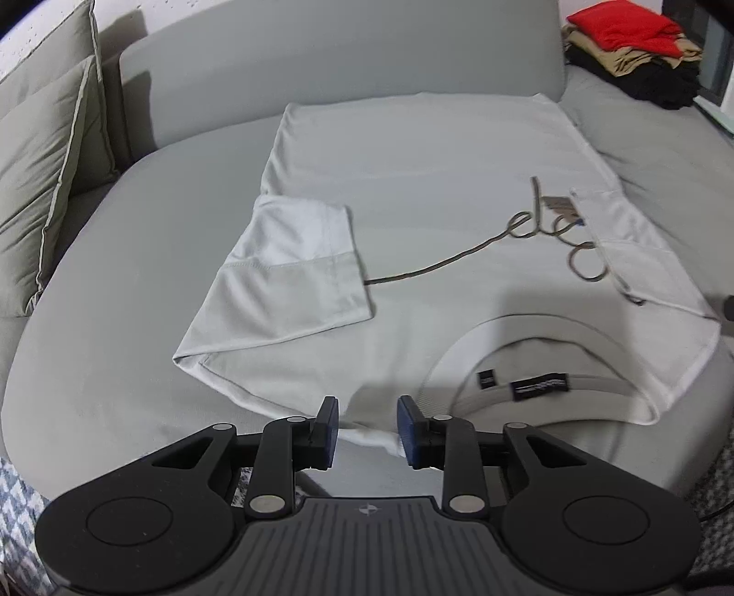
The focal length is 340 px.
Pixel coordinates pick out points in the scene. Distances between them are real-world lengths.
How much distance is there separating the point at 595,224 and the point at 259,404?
318 millimetres

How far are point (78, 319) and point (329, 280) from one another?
296 millimetres

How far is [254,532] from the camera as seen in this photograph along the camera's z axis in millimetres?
50

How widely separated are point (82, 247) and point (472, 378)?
1.741ft

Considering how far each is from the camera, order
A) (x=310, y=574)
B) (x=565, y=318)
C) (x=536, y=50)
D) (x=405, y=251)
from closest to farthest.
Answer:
(x=310, y=574) < (x=565, y=318) < (x=405, y=251) < (x=536, y=50)

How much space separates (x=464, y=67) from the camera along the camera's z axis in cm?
43.9

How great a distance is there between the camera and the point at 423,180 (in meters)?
0.324

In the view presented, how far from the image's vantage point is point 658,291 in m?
0.209

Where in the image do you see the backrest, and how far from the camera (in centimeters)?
(344, 59), 44.2 centimeters

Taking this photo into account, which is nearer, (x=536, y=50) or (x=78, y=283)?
(x=78, y=283)

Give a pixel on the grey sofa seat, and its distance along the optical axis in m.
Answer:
(128, 256), 0.317 m

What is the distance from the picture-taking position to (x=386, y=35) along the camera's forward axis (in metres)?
0.413

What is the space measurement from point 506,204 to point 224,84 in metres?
0.525

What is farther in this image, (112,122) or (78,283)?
(112,122)

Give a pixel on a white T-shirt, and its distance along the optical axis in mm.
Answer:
[449,174], 329 mm

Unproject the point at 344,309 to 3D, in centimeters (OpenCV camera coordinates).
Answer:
(-1.7, -0.6, 22.7)

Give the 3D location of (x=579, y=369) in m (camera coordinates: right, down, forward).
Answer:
(0.130, 0.031, 0.180)

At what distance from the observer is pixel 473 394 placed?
18.2cm

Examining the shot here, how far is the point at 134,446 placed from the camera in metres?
0.190

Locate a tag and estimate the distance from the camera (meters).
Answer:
[541, 387], 0.176 meters

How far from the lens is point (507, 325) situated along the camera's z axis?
0.207 meters
